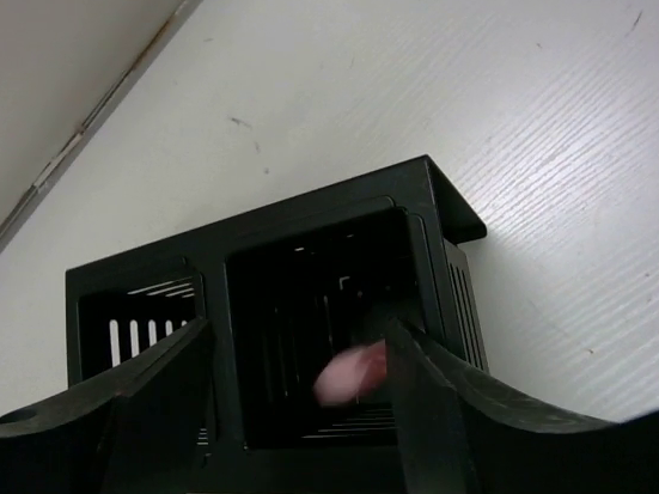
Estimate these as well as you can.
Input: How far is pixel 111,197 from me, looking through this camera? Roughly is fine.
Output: 42 cm
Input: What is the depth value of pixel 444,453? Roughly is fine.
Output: 8 cm
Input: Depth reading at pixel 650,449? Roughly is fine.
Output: 4 cm
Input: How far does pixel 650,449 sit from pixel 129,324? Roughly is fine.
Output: 24 cm
